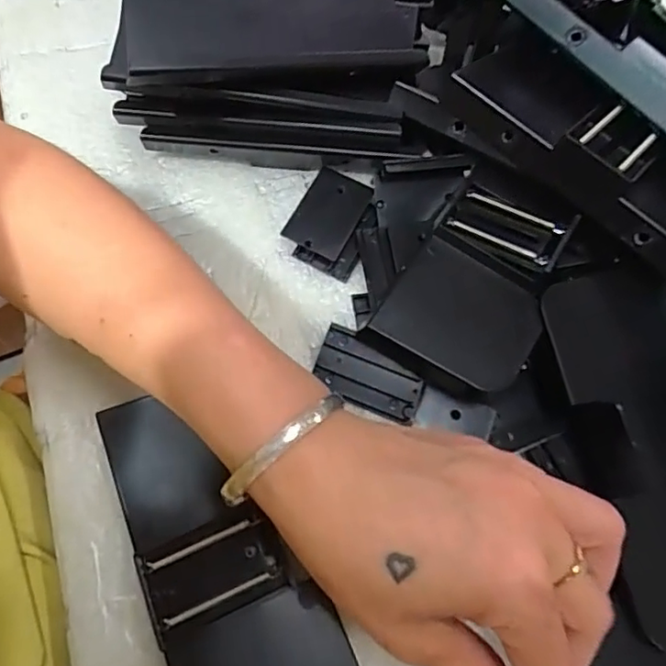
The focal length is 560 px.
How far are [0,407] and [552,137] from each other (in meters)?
0.380

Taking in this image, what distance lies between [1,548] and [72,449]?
6.2 cm

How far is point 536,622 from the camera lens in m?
0.183

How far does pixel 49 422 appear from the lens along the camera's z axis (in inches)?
11.17

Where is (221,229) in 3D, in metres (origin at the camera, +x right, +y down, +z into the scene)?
(-0.068, -0.064, 0.329)

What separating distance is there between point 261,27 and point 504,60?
0.139m

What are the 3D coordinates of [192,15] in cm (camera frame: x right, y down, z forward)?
(-7.8, -17.7, 28.5)

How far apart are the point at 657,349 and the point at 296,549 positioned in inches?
8.08

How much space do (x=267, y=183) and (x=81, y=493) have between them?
0.657ft

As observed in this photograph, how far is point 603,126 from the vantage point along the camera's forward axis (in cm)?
28.7

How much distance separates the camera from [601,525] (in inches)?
8.54

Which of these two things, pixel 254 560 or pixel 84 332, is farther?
pixel 254 560

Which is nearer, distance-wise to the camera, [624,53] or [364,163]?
[624,53]

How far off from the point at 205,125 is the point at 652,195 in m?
0.235

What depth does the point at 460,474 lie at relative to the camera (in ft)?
0.651

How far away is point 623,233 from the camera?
286 millimetres

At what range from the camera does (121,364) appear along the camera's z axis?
21.7 centimetres

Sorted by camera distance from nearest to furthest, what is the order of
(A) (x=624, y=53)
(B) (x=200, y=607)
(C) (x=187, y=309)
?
(C) (x=187, y=309) < (B) (x=200, y=607) < (A) (x=624, y=53)

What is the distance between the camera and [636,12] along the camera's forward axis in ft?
1.124

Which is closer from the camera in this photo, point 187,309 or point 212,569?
point 187,309

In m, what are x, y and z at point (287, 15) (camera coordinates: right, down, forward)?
(-0.028, -0.193, 0.316)

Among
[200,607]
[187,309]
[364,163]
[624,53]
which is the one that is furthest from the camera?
[364,163]

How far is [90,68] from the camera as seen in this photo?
346mm
